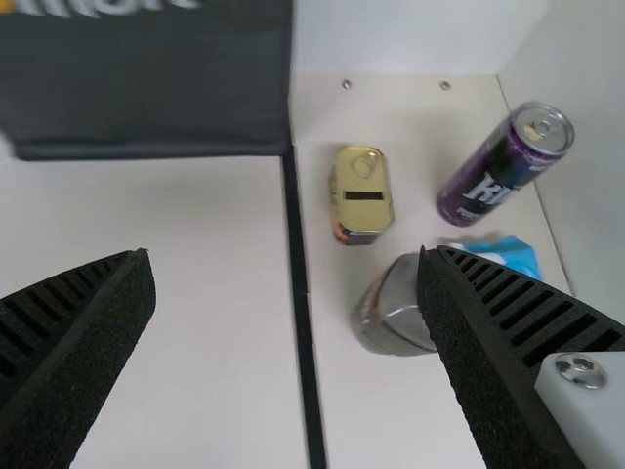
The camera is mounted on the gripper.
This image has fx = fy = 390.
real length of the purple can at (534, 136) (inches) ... 6.3
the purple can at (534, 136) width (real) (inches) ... 2.1
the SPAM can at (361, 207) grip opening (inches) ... 2.4
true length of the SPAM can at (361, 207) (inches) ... 4.2
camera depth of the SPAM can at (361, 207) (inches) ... 15.4
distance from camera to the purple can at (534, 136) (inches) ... 12.6
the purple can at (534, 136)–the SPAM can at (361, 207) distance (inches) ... 6.5
